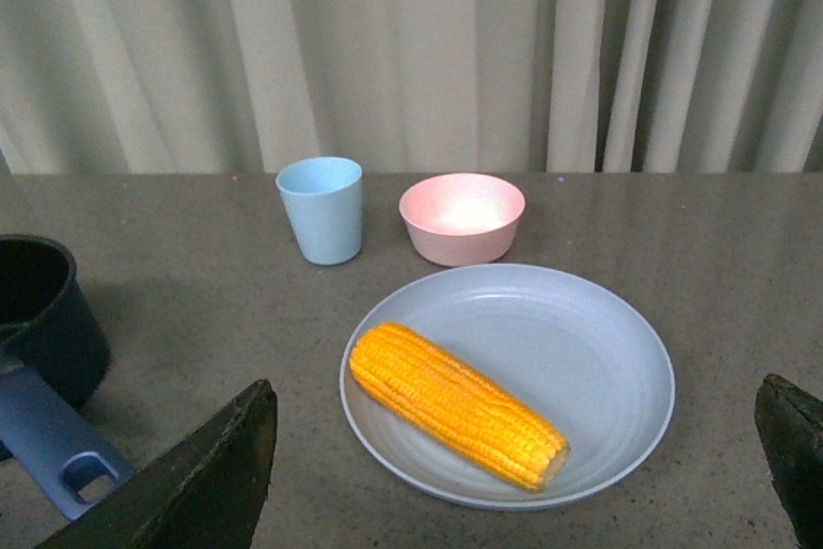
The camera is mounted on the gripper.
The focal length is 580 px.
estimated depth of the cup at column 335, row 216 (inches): 20.7
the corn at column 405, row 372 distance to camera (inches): 14.8
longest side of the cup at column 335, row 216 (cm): 10.3
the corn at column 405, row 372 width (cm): 4.8
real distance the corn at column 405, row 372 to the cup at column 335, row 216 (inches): 8.0
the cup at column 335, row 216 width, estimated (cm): 6.8
